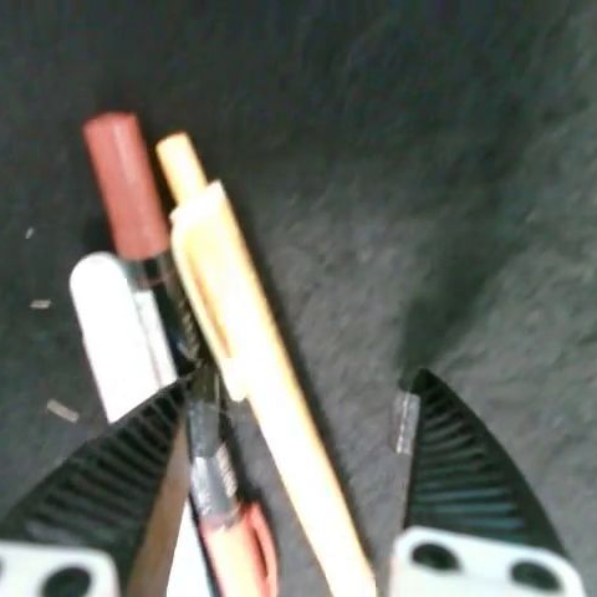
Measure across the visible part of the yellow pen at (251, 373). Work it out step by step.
Physical size ≈ 1.6 cm
Endpoints: (226, 384), (289, 359)
Size in pixels = sqrt((289 - 226)^2 + (384 - 359)^2) = 68 px
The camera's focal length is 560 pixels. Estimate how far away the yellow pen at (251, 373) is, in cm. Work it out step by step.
Depth = focal length * physical size / size in pixels = 560 * 1.6 / 68 = 13.2 cm
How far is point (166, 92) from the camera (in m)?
0.115
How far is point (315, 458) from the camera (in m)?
0.145
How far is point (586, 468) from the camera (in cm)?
15.8
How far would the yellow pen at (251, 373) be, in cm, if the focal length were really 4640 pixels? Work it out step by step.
Depth = focal length * physical size / size in pixels = 4640 * 1.6 / 68 = 109.2 cm
